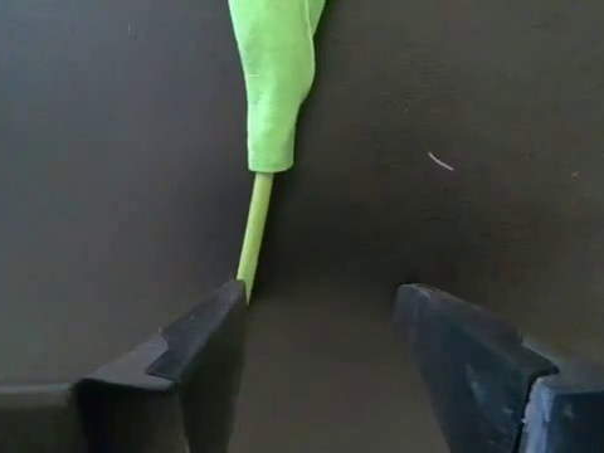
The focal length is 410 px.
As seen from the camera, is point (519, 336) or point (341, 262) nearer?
point (519, 336)

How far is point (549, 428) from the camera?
56 mm

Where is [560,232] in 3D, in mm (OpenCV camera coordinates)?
(59, 1, 94)

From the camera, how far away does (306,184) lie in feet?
0.322

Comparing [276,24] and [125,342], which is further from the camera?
[125,342]

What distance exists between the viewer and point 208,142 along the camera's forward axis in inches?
3.83

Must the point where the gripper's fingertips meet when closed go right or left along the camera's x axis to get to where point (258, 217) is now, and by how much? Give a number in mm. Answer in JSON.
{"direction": "left", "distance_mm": 20}

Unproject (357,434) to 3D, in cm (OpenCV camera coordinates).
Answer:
(1.6, 5.9, 11.5)

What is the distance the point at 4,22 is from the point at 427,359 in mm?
127

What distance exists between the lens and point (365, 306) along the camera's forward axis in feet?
0.344

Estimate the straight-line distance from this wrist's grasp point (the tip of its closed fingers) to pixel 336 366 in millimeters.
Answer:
19

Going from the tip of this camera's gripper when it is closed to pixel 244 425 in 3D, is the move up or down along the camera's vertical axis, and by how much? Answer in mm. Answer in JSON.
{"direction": "down", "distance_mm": 40}

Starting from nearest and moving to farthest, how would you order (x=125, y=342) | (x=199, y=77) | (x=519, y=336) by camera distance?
(x=519, y=336) < (x=199, y=77) < (x=125, y=342)

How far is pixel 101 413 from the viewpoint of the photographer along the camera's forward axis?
37 mm

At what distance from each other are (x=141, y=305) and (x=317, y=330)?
0.161 feet

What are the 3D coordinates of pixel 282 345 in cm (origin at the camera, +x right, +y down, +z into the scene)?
(-0.5, 3.2, 11.0)

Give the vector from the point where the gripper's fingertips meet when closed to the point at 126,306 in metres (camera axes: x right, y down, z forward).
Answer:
(-0.058, 0.004, 0.003)

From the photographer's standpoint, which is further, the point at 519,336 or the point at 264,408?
the point at 264,408

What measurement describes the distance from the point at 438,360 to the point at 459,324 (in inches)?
0.49

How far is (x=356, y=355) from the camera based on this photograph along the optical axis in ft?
0.356

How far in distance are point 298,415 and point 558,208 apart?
0.086 metres

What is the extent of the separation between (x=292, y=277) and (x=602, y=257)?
73 mm

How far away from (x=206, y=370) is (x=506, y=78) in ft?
0.274

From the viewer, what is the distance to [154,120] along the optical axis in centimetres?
9.7

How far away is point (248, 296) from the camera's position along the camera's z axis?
107 mm

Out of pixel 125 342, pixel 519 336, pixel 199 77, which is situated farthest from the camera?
pixel 125 342

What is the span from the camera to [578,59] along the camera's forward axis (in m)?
0.084
